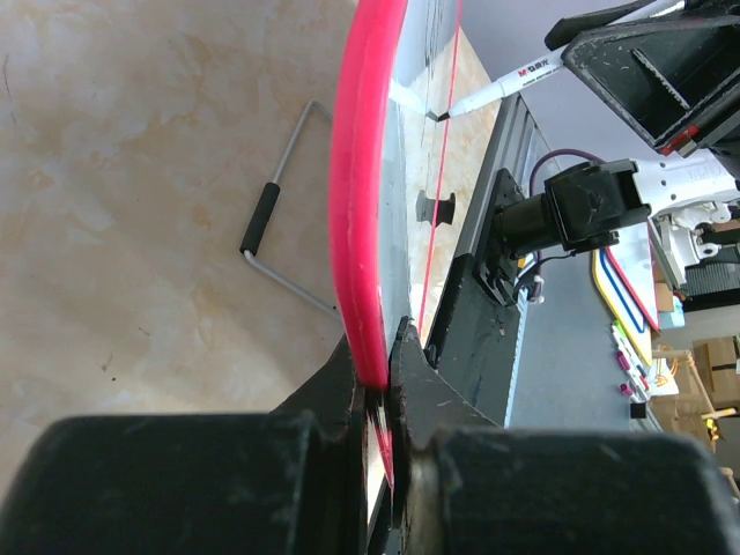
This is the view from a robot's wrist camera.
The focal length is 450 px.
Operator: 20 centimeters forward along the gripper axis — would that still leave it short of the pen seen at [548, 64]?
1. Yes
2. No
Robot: 2
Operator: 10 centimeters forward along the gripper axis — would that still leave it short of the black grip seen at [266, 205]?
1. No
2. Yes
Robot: 2
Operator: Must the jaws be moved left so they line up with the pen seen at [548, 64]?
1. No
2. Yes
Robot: 1
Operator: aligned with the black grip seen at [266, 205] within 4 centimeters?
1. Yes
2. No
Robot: 2
